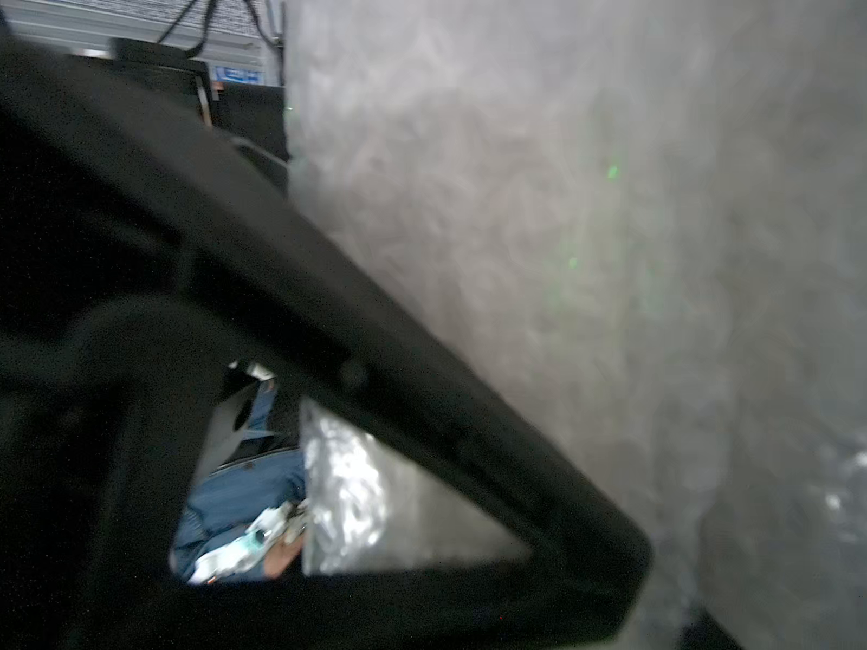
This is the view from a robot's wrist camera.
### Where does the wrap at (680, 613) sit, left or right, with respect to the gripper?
For alignment with the wrap at (680, 613), the direction of travel is right.

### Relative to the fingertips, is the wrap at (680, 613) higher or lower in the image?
The wrap at (680, 613) is lower in the image.

